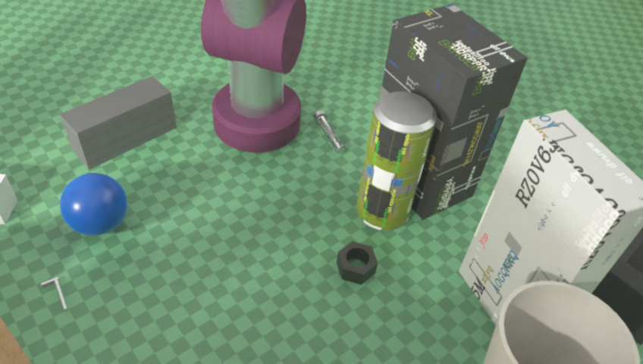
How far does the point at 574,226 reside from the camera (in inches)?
14.40

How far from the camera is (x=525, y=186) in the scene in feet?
1.318

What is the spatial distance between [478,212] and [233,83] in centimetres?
28.3

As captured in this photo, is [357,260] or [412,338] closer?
[412,338]

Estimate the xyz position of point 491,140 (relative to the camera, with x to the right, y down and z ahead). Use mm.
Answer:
(159, -39, 524)

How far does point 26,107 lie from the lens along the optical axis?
24.92 inches

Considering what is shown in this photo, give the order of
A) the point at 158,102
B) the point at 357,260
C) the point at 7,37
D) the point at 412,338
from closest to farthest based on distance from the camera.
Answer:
1. the point at 412,338
2. the point at 357,260
3. the point at 158,102
4. the point at 7,37

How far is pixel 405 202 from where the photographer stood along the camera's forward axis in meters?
0.516

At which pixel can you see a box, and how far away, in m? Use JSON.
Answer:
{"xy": [553, 213], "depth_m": 0.382}

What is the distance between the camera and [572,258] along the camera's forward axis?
1.230 ft

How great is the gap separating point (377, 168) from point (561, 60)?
1.426ft

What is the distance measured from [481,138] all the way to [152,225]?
0.317 m

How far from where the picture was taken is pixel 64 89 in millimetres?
660

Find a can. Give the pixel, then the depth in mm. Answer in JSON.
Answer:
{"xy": [394, 158], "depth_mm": 471}

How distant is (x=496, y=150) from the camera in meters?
0.638

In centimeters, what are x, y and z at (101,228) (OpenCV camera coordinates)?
(-19.3, 4.1, 49.2)

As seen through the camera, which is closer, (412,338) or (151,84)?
(412,338)

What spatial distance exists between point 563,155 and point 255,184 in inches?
12.19

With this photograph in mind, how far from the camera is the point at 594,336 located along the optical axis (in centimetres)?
38.2
